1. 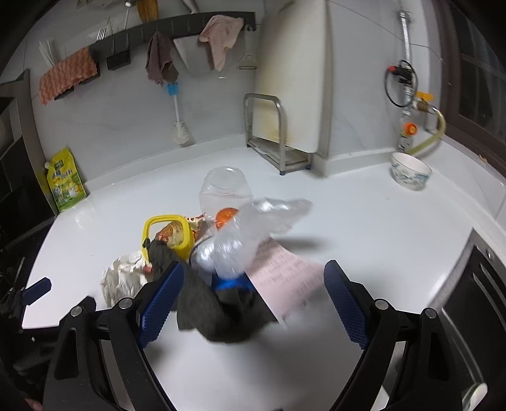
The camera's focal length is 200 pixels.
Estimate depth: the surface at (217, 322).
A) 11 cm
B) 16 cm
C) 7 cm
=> B) 16 cm
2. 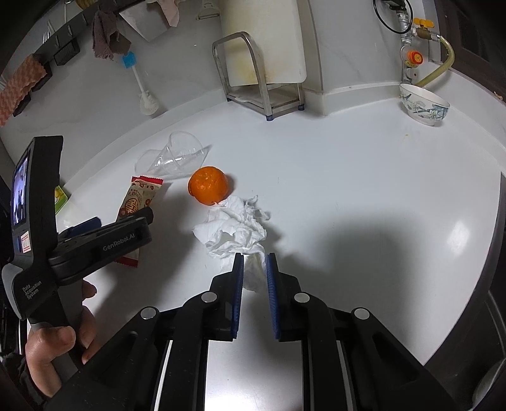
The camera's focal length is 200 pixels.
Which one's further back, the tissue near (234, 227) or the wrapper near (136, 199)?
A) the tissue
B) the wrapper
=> B) the wrapper
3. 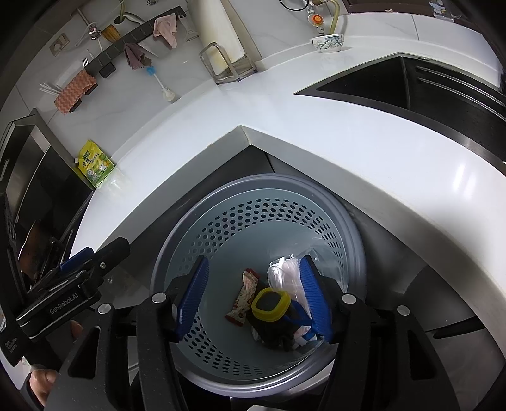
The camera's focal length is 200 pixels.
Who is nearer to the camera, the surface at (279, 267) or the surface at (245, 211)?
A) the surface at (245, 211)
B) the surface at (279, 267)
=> A) the surface at (245, 211)
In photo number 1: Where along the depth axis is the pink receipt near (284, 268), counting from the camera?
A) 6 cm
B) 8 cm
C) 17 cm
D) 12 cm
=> C) 17 cm
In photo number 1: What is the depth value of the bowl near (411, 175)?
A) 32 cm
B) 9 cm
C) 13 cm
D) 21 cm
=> A) 32 cm
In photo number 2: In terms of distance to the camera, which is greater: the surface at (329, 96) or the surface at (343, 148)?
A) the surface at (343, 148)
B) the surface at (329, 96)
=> B) the surface at (329, 96)
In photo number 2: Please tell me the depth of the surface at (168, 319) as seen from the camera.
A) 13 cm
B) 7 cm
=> B) 7 cm
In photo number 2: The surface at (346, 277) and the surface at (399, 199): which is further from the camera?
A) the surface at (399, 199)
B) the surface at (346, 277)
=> A) the surface at (399, 199)
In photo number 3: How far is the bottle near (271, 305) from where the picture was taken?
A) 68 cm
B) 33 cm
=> B) 33 cm
